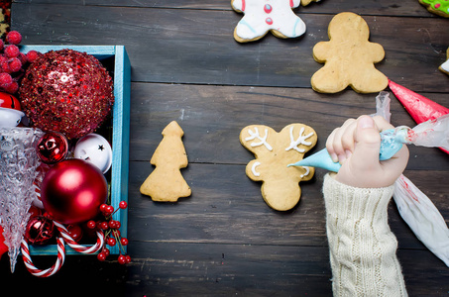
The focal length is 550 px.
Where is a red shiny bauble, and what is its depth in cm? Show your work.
Position in the image: (66, 92)
Edges: (21, 84), (113, 101)
Size in the image = √((113 − 21)² + (101 − 84)²) = 94 px
Physical size ≈ 9.2 cm
Distance from the camera = focal length × physical size ÷ size in the image = 550 × 9.2 ÷ 94 = 53.8 cm
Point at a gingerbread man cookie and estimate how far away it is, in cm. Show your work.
Position in the image: (279, 161)
Edges: (274, 130), (283, 210)
Size in the image = √((283 − 274)² + (210 − 130)²) = 81 px
Physical size ≈ 9.2 cm
Distance from the camera = focal length × physical size ÷ size in the image = 550 × 9.2 ÷ 81 = 62.5 cm
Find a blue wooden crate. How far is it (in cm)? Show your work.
Position in the image: (117, 133)
Edges: (107, 46), (111, 251)
Size in the image = √((111 − 107)² + (251 − 46)²) = 205 px
Physical size ≈ 22.2 cm
Distance from the camera = focal length × physical size ÷ size in the image = 550 × 22.2 ÷ 205 = 59.6 cm
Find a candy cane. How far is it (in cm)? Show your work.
Position in the image: (76, 245)
Edges: (54, 223), (101, 247)
Size in the image = √((101 − 54)² + (247 − 223)²) = 53 px
Physical size ≈ 5.4 cm
Distance from the camera = focal length × physical size ÷ size in the image = 550 × 5.4 ÷ 53 = 56.0 cm
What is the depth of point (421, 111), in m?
0.63
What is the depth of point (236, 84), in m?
0.64
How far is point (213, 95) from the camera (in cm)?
64.1
